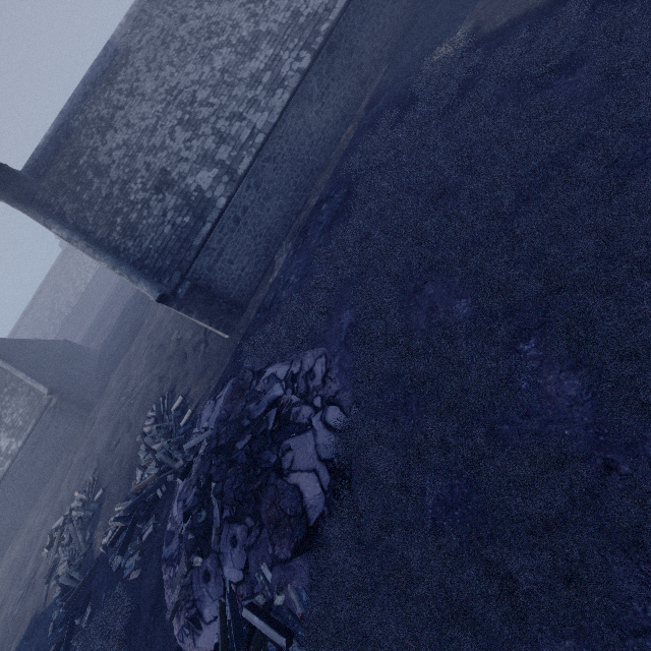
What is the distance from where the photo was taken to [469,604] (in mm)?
4199

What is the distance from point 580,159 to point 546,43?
448 cm

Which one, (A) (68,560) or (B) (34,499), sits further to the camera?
(B) (34,499)

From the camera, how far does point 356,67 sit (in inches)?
575

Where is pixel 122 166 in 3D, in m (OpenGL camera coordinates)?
(-8.42, 6.61, -13.51)

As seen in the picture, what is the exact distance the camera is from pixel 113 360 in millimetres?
28781

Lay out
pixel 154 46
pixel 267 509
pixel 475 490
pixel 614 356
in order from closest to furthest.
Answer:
pixel 614 356, pixel 475 490, pixel 267 509, pixel 154 46

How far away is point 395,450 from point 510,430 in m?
2.03

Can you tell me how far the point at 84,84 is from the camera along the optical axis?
47.5ft

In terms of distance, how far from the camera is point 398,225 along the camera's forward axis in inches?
352

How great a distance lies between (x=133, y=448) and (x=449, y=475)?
16144mm

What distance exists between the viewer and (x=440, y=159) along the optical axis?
866 centimetres

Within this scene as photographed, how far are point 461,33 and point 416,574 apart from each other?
16.1 m

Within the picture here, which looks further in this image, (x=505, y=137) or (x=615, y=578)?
(x=505, y=137)

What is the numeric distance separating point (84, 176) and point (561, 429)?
1794 cm

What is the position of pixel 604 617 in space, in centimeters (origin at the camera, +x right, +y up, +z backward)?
(305, -320, -356)

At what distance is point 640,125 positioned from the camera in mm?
5785

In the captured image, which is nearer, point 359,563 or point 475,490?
point 475,490

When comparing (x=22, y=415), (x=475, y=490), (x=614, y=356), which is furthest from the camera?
(x=22, y=415)

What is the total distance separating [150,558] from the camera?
35.1ft

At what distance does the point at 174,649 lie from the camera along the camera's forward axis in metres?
8.05

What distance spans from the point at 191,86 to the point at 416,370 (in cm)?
1511

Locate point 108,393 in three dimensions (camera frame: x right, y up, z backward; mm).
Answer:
(-16534, -5150, -24781)
